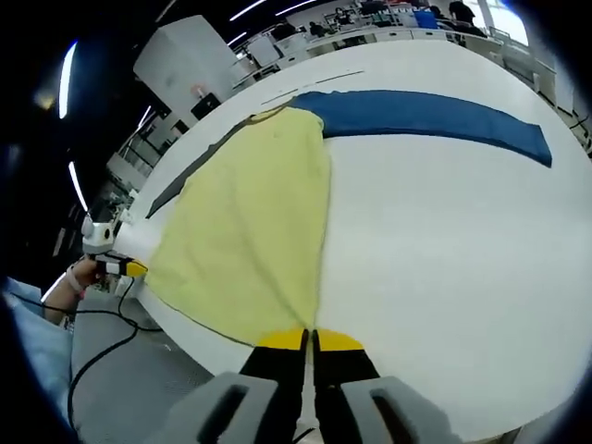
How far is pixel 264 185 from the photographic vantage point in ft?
0.693

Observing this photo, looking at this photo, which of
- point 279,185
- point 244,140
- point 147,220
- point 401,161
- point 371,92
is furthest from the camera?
point 147,220

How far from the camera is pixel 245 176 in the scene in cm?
24.4

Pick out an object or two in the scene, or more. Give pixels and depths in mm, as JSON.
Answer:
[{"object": "tabletop", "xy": [444, 267], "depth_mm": 98}, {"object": "blue strip", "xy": [425, 119], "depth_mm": 159}, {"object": "garment", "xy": [254, 222], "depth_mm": 187}]

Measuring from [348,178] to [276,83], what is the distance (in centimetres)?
67.7

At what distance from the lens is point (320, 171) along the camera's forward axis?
179mm

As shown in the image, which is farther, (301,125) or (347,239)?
(301,125)

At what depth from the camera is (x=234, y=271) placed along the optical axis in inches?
6.77

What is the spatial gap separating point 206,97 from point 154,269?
2.660 meters

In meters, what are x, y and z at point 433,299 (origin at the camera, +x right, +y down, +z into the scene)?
(0.075, 0.036, 0.093)

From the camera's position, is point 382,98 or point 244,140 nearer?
point 382,98

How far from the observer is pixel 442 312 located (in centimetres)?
8.7

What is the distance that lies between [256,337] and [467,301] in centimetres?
14.6

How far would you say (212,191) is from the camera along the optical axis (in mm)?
275

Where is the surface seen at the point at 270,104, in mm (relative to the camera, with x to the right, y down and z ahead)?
(-92, -346, 412)

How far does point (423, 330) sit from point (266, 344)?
0.086 metres

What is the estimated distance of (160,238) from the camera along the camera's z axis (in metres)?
0.324

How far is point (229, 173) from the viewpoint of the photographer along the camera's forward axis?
0.902 ft
